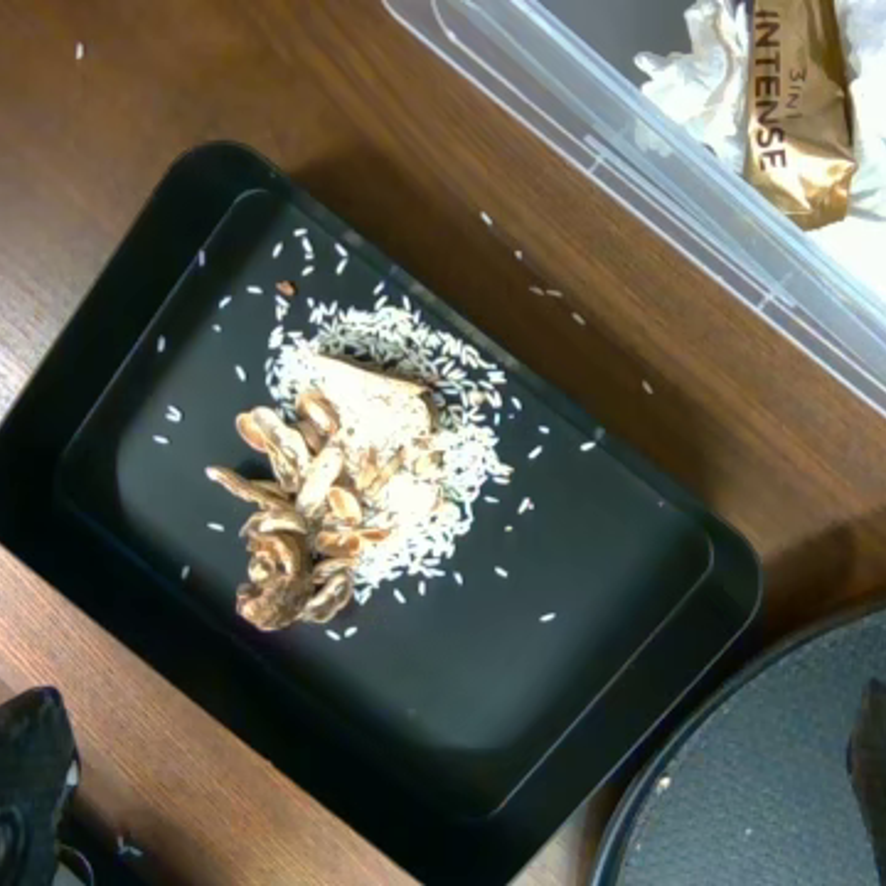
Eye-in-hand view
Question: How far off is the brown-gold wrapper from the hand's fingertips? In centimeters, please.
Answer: Looks like 26.1 cm.

